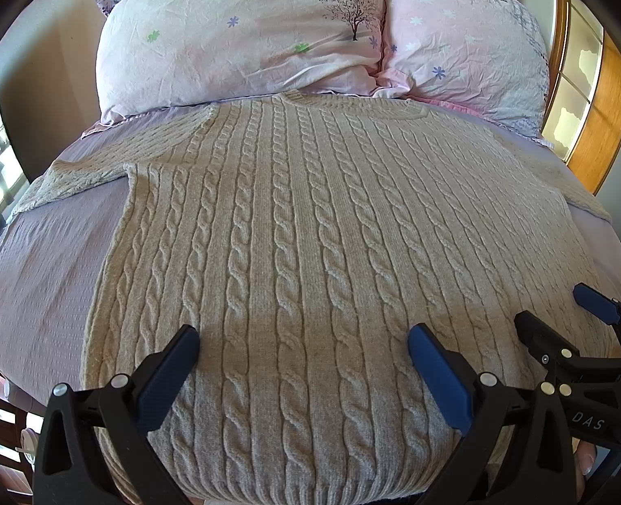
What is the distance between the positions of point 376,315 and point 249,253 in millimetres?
75

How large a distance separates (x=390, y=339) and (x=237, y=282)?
0.267ft

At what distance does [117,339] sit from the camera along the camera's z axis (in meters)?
0.099

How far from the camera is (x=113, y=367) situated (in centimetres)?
9.0

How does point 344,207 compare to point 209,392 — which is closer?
point 209,392

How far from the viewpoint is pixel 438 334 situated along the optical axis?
0.110m

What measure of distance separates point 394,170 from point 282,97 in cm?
21.0

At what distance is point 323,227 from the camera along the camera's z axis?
0.151 m

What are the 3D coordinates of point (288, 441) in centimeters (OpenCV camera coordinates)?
(-0.9, 7.6, 8.0)

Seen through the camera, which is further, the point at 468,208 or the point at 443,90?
the point at 443,90

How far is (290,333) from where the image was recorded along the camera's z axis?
0.110 meters

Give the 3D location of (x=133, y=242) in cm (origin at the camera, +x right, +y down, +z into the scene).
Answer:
(-11.8, -0.7, 13.7)

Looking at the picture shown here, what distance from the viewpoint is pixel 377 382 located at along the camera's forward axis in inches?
3.80

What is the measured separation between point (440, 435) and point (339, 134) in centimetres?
25.5

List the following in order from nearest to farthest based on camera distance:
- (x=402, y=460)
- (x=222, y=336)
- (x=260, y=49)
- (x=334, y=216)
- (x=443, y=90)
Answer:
(x=402, y=460)
(x=222, y=336)
(x=334, y=216)
(x=260, y=49)
(x=443, y=90)

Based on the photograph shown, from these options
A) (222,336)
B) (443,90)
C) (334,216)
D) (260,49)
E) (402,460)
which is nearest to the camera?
(402,460)

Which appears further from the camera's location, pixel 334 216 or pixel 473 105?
pixel 473 105

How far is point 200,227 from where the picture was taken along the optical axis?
14.8 centimetres

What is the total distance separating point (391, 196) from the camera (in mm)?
171

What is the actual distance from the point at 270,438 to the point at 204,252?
10.4cm

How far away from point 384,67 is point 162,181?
1.322 ft

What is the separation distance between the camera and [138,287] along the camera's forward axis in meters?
0.118

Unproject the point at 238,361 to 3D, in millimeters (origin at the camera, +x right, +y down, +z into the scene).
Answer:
(-32, 48, 101)
